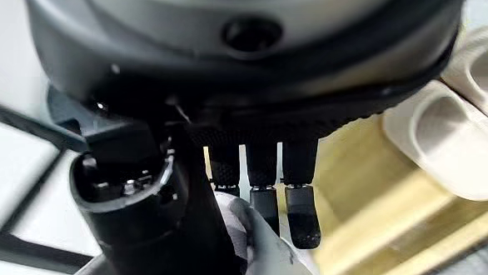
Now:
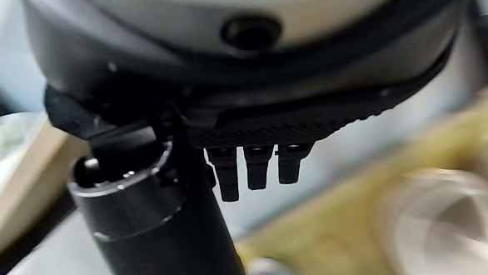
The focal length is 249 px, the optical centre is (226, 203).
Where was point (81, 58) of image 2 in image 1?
on the gripper
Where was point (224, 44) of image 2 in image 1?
on the gripper
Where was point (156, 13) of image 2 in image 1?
on the gripper
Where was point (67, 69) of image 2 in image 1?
on the gripper
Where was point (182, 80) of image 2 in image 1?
on the gripper
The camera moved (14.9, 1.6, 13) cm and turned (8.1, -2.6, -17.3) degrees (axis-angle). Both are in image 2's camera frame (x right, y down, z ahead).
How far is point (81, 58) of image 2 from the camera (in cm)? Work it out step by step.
Same point in image 1: it moves with the camera, so can't triangulate
Depth ≈ 4.6 cm
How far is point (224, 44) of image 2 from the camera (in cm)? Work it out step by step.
Same point in image 1: it moves with the camera, so can't triangulate
Depth ≈ 4.2 cm
